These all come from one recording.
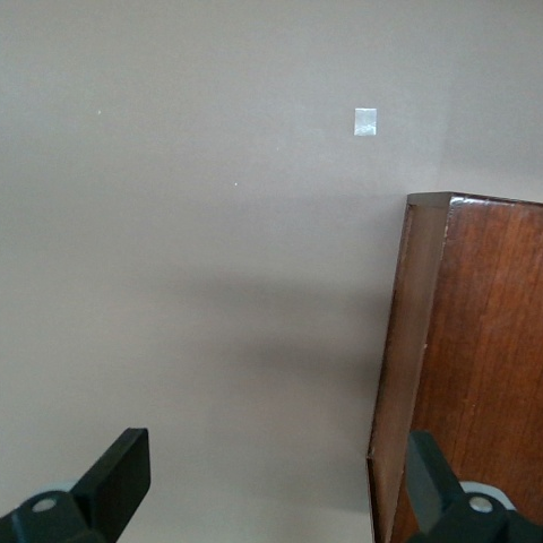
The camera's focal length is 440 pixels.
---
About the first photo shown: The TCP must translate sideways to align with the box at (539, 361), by 18.1 cm to the right.
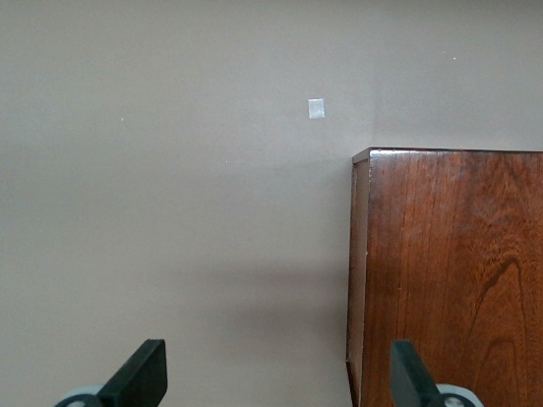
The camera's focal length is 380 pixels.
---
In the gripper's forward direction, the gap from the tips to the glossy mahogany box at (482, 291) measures 24.0 cm.
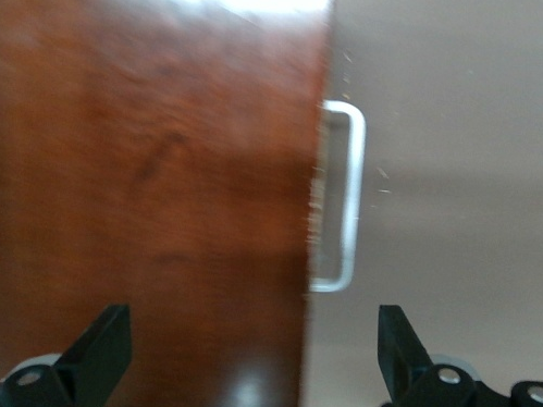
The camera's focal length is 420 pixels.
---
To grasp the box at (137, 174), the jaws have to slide left.
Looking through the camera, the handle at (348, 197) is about 51.6 cm away.
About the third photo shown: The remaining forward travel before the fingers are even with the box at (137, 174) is 13.6 cm.
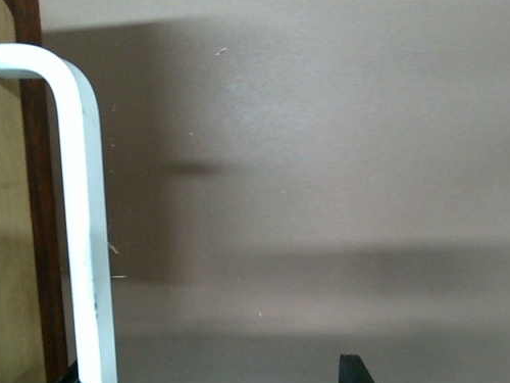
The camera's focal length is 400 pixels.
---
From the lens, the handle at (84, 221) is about 11.4 cm away.
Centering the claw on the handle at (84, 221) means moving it 3.7 cm to the left and 6.4 cm up.
